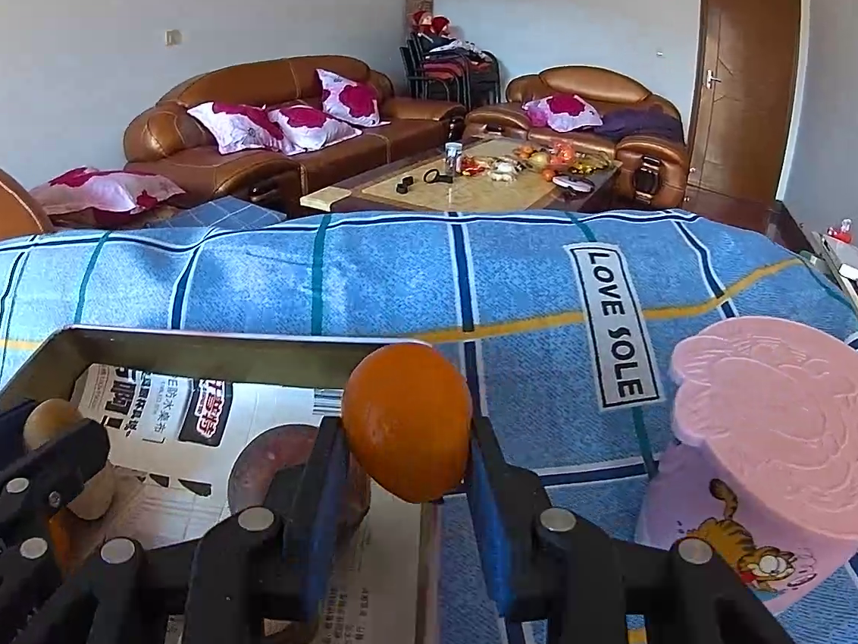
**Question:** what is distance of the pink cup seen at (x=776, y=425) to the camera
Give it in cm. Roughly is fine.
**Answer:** ~10 cm.

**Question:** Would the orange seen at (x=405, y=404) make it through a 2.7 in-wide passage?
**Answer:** Yes.

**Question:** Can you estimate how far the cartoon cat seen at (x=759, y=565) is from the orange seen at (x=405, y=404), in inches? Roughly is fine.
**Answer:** ~5 in.

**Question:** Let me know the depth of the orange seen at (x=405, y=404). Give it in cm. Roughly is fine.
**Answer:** ~10 cm.

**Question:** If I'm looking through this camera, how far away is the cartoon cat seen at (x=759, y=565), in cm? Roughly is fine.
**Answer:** ~9 cm.

